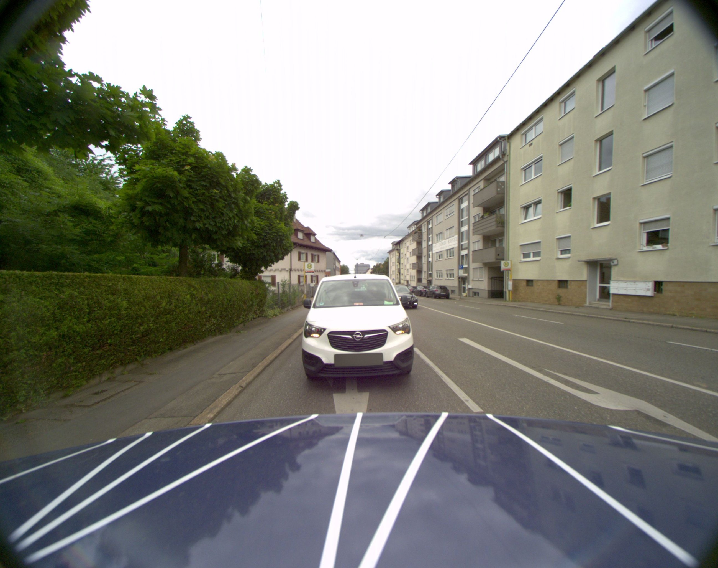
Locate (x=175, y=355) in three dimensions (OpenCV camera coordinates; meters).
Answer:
(-3.97, 1.47, 5.40)

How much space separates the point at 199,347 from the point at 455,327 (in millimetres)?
7928

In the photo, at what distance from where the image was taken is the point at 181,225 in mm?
5287

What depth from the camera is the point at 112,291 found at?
400cm

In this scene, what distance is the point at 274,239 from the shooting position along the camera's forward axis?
9.53 m

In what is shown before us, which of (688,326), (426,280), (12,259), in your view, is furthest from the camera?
(426,280)

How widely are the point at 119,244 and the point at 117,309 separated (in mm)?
7560

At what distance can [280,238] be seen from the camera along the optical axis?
9.74 meters

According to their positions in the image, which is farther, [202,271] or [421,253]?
[421,253]

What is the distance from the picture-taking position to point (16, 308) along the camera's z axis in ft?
9.27

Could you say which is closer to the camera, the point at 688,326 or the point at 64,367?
the point at 64,367

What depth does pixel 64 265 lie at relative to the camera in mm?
7382

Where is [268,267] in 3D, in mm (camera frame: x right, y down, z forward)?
(-3735, -790, 10202)

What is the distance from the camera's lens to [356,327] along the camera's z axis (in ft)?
12.4

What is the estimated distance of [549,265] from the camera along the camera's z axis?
1653 centimetres

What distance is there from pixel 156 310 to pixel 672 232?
1748cm

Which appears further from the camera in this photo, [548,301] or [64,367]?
[548,301]

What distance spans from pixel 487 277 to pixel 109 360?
26108mm

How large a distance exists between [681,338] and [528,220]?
13573 mm

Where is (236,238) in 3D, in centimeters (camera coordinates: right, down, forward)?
(-319, -124, 651)

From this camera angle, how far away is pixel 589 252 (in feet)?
45.2

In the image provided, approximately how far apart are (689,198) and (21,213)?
22.5 metres

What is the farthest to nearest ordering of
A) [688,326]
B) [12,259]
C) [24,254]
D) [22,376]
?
1. [688,326]
2. [24,254]
3. [12,259]
4. [22,376]
